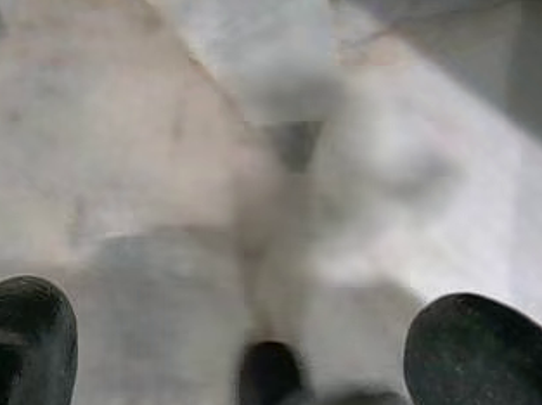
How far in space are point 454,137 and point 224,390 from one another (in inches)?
12.84

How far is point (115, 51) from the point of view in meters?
0.675

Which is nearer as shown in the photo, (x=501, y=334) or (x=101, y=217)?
(x=501, y=334)

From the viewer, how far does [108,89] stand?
670 millimetres

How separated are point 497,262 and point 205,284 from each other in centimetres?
27.9

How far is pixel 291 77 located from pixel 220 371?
0.289 meters

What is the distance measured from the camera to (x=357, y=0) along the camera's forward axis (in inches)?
27.85

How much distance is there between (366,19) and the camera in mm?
706

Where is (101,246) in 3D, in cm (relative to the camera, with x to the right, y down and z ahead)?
(-16.1, 4.1, 65.2)

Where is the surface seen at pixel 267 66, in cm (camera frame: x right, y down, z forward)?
(-0.5, -13.0, 69.0)

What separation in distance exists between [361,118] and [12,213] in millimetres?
344

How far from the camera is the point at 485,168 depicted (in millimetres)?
701

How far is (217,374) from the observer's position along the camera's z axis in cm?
64.9

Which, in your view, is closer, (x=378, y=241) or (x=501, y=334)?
(x=501, y=334)

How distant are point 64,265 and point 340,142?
287mm

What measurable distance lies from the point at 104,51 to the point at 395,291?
36.0 cm

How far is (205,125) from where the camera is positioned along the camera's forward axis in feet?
2.220

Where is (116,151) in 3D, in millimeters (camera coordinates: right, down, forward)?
(-147, -49, 664)

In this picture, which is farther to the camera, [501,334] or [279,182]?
[279,182]

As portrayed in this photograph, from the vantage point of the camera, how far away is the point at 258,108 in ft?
2.245

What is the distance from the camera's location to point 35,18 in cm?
66.9
